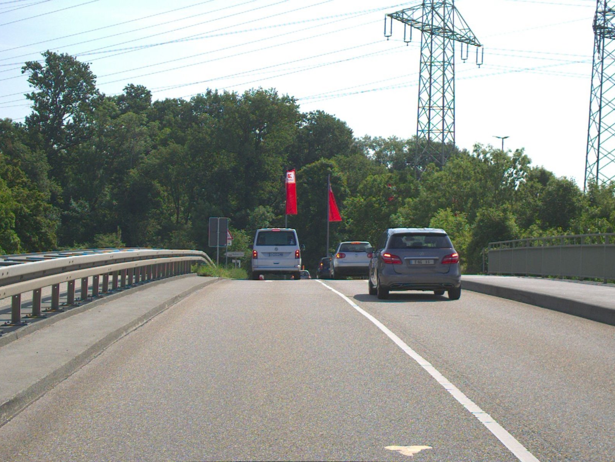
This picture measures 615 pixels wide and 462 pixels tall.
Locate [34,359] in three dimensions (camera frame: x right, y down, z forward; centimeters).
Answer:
(-258, 120, 1238)

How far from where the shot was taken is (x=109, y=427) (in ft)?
30.6

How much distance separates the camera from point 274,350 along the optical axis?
50.0ft

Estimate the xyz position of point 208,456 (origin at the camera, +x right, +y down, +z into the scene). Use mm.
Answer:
(-620, 1401, 8252)

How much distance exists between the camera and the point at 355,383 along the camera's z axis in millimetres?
12165

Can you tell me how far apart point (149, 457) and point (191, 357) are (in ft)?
19.8

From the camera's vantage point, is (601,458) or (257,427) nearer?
(601,458)

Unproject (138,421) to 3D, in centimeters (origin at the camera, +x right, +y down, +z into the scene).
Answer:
(-123, 138, 962)

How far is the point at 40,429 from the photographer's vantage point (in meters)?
9.13

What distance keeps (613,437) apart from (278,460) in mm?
2523

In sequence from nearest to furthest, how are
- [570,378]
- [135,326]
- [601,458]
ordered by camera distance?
[601,458]
[570,378]
[135,326]

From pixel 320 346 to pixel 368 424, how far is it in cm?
620

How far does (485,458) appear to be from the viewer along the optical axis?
326 inches

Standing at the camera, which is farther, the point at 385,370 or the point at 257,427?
the point at 385,370

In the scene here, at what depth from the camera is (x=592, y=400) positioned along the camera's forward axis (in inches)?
439

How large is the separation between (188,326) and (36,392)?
834 cm

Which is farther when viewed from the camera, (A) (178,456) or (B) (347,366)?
(B) (347,366)

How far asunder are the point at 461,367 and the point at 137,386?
3.65m

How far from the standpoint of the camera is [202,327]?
61.1 feet

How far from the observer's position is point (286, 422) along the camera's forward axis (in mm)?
9662

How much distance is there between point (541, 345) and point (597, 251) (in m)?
19.0

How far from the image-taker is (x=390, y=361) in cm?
1409

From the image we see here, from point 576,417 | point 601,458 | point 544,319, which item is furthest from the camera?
point 544,319
